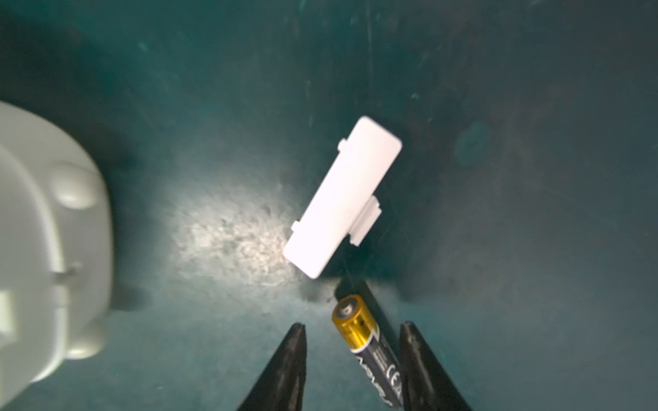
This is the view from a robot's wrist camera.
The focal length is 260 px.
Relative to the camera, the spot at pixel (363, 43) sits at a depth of 82 millimetres.
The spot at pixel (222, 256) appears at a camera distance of 109 millimetres.
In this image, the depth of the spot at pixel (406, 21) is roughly 80 millimetres.
